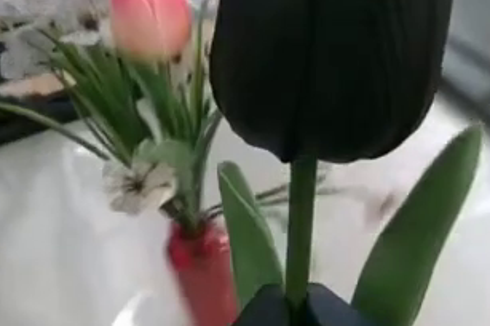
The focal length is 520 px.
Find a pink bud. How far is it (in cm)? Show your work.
Location: (150, 11)
Opposite edges: (112, 12), (188, 6)
Apparent size = sqrt((188 - 112)^2 + (12 - 6)^2) = 76 px
True size: about 3.1 cm
Depth = focal length * true size / apparent size = 520 * 3.1 / 76 = 21.2 cm
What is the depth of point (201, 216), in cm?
36.6
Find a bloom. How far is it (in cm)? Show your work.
Location: (335, 8)
Opposite edges: (213, 51), (442, 51)
Apparent size = 442 - 213 = 229 px
True size: about 3.9 cm
Depth = focal length * true size / apparent size = 520 * 3.9 / 229 = 8.9 cm
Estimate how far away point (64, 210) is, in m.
0.633
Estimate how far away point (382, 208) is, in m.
0.562
